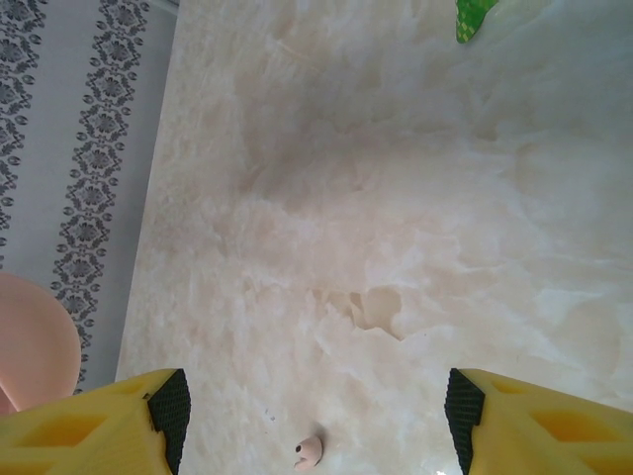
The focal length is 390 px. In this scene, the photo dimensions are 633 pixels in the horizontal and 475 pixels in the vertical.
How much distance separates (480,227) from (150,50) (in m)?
0.677

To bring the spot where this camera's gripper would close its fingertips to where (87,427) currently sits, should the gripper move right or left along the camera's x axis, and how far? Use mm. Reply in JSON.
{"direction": "left", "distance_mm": 42}

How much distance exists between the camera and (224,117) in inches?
16.82

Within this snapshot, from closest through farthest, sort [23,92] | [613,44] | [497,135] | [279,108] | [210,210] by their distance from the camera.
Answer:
[613,44], [497,135], [279,108], [210,210], [23,92]

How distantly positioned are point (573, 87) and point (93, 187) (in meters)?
0.663

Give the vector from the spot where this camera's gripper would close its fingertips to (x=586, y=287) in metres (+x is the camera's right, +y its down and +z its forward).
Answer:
(0.101, -0.018, 0.052)

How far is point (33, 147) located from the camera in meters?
0.574

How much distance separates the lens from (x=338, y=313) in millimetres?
247

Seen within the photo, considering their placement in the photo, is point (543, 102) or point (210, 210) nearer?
point (543, 102)

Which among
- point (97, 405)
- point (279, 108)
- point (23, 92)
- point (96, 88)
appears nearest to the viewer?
point (97, 405)

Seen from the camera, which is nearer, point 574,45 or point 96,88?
point 574,45

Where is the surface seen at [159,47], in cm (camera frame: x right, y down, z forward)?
(-27.1, -33.5, 66.7)

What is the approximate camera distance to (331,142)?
0.275 metres

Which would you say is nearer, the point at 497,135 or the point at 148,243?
the point at 497,135

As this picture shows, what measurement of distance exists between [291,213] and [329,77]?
0.105m

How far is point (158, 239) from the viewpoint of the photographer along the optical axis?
0.545 meters

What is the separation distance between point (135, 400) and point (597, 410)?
0.277 feet

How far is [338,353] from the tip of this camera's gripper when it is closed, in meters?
0.154

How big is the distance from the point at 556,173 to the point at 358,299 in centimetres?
12.3

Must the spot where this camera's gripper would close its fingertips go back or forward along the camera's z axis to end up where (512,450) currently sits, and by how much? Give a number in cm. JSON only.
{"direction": "back", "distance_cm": 2.8}

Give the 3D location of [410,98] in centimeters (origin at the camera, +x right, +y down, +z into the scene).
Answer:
(5.5, -8.3, 22.4)

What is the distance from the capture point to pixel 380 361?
0.711 ft

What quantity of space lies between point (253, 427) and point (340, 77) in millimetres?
273

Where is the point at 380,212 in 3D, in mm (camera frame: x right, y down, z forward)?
(38, -17, 231)

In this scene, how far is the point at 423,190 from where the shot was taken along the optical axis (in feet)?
0.687

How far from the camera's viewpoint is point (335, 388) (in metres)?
0.241

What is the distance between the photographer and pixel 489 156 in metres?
0.183
